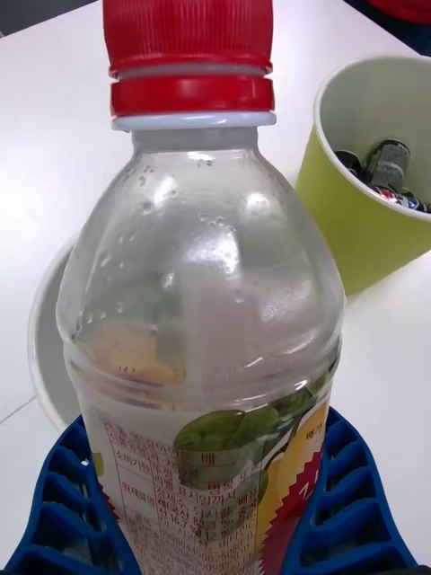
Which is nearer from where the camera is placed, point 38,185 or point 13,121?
point 38,185

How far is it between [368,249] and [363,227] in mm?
37

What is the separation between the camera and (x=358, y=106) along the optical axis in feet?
1.317

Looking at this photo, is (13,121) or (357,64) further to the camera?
(13,121)

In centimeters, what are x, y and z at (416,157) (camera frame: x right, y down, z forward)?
(25.1, -16.3, 43.4)

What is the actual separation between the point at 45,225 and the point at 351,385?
468 millimetres

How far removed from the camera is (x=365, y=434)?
0.430 meters

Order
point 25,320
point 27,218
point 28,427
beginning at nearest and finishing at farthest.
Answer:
point 28,427, point 25,320, point 27,218

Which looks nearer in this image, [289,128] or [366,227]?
[366,227]

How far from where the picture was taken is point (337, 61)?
68.3cm

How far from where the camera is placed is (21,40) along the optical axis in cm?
63.5

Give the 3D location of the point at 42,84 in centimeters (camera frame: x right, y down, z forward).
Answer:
(-29.3, -35.0, 59.6)

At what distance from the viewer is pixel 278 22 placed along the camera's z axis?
0.720 meters

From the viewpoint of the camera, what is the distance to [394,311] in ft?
1.625

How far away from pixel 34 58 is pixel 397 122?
610mm

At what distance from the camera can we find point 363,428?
17.06 inches

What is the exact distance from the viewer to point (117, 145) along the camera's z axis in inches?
22.01

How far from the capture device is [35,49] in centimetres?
62.8

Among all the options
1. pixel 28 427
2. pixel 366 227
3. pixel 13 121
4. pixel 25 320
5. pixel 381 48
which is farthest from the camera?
pixel 381 48

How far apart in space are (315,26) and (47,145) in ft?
1.948

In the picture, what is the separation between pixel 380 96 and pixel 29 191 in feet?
1.574

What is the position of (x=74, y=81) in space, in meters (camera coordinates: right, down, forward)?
(-0.240, -0.358, 0.602)

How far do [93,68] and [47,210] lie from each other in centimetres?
29.9
